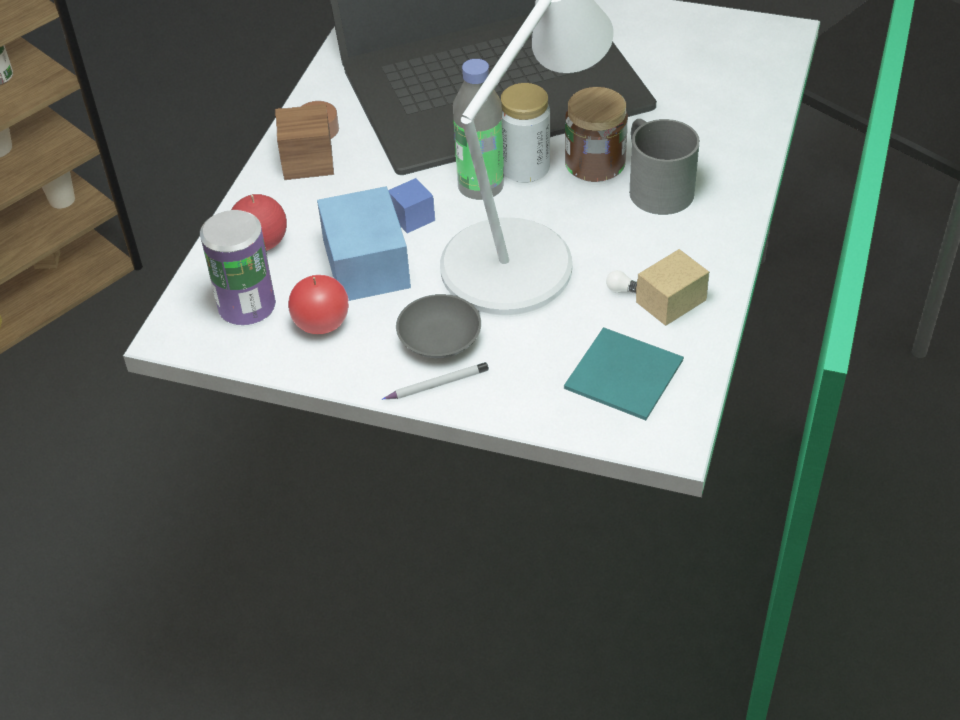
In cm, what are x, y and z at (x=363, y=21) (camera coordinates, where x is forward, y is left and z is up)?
(188.5, 15.5, 45.0)

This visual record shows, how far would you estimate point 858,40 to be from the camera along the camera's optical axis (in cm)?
261.2

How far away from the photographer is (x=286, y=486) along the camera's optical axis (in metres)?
2.54

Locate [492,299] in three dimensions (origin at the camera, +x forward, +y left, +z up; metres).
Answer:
(1.587, -0.014, 0.068)

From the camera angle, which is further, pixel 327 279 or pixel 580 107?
pixel 580 107

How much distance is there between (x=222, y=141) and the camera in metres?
3.21

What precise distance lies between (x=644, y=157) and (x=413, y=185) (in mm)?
275

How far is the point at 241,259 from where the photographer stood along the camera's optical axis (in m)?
1.52

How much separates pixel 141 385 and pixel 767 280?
1251 millimetres

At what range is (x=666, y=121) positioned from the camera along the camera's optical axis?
1689mm

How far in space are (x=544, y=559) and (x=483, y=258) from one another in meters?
0.91

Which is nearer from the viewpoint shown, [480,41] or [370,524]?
[480,41]

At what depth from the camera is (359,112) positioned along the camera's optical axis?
1.85m

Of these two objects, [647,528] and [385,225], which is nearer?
[385,225]

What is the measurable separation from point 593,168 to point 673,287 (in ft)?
0.79

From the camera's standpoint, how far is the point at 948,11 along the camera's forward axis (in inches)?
104.88

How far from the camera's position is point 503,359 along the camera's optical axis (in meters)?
1.55

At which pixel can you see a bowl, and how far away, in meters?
(438, 325), 1.582 meters
